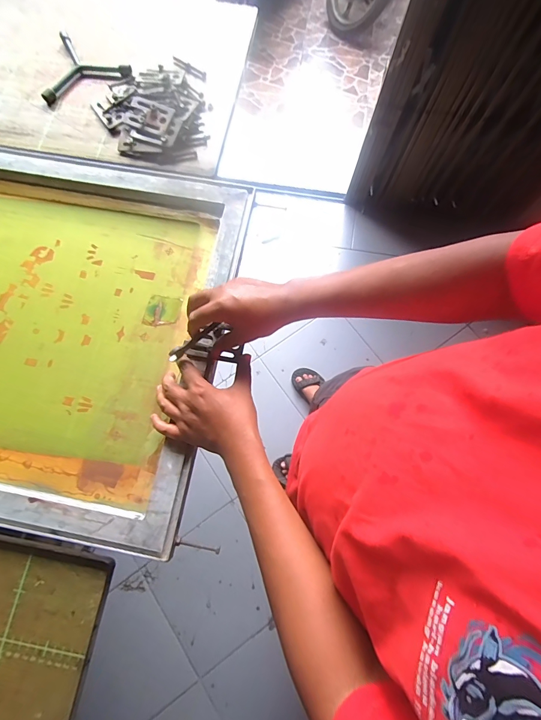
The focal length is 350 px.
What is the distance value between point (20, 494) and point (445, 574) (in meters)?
0.48

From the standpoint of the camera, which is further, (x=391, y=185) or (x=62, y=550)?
(x=391, y=185)

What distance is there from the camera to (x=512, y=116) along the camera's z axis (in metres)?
1.18

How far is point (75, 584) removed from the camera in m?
0.41

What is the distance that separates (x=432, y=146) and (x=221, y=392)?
4.728 ft

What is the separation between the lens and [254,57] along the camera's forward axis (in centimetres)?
188.8

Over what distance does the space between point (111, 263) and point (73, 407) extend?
219mm

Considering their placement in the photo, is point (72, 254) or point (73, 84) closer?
point (72, 254)

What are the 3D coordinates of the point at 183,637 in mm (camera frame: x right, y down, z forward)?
(-301, 958, 1200)

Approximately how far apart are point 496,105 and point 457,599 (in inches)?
60.41

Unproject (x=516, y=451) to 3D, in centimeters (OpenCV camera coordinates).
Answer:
(13.9, 5.2, 19.6)

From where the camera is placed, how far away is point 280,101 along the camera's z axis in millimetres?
1868

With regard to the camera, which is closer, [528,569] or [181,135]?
[528,569]

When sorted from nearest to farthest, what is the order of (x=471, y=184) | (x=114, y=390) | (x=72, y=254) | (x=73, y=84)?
(x=114, y=390), (x=72, y=254), (x=73, y=84), (x=471, y=184)

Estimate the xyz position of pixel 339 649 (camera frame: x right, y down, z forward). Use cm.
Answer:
(5.3, 22.5, 27.1)

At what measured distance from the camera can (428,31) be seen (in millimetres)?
985

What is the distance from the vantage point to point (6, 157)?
0.55 metres

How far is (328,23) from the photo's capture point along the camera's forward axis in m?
2.07

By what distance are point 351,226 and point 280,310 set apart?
144.2cm

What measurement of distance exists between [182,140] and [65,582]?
65.6 cm

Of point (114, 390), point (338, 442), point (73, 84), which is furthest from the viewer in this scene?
point (73, 84)

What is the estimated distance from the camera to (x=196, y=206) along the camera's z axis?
1.797 feet

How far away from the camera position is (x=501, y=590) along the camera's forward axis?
0.16 meters
